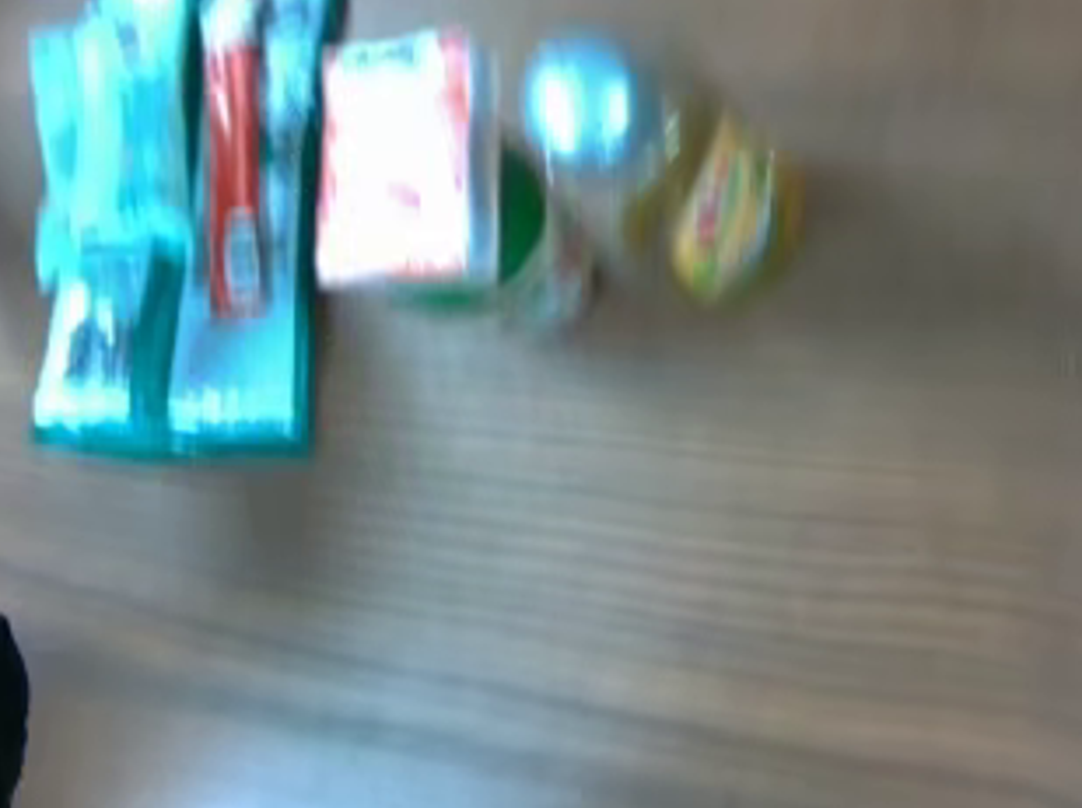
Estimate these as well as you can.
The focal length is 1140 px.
Suppose the bottle at (688,187) and the green packet at (173,383) were shifted, keeping their distances from the camera, so it looked straight through both. Which would be at the back, the bottle at (688,187) or the green packet at (173,383)?
the green packet
Which fits the blank to make this false, closer to or farther from: 'the green packet at (173,383) is ___ the camera than the bottle at (688,187)'?
closer to
In a photo editor, should I drag the bottle at (688,187) right or left to bring it horizontally closer to the package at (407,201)?
left
Which way, left or right in the image, would the bottle at (688,187) be shoved if the package were pushed straight into it?
right
